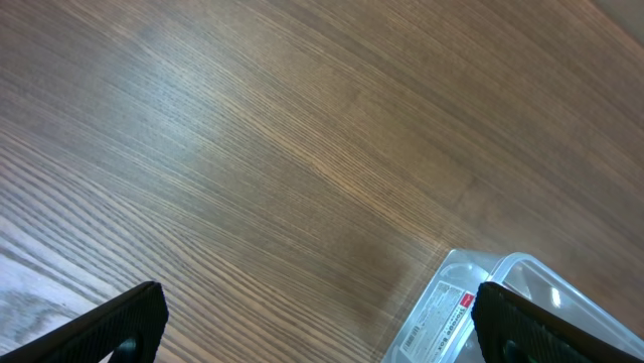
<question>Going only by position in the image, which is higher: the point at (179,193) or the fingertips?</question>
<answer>the point at (179,193)</answer>
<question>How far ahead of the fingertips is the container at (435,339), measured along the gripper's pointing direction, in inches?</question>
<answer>4.5</answer>
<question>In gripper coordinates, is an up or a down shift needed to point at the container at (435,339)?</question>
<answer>down</answer>
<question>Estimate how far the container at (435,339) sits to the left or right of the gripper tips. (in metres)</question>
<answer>0.094 to the right</answer>
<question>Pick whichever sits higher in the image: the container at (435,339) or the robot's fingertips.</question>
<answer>the robot's fingertips</answer>
